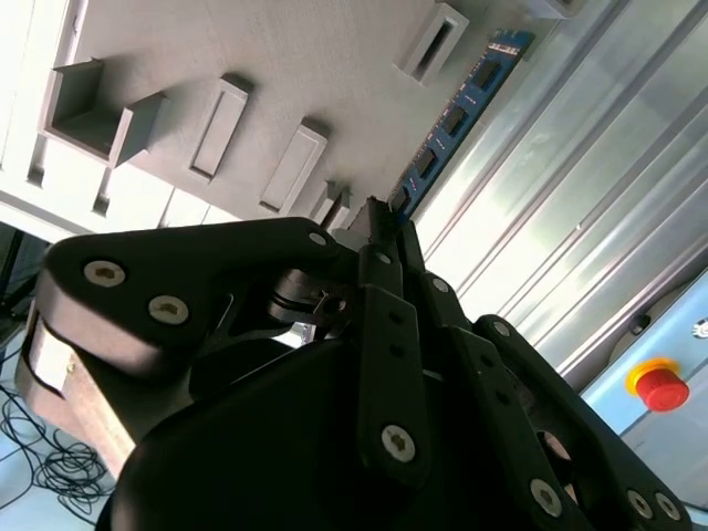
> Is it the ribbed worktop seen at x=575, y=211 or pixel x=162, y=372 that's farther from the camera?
the ribbed worktop seen at x=575, y=211
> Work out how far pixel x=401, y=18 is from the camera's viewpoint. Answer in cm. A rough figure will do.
22 centimetres
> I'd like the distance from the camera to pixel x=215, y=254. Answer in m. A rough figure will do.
0.09 metres
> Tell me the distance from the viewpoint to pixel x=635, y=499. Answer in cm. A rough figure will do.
8 centimetres
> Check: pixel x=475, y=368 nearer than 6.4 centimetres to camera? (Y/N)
N
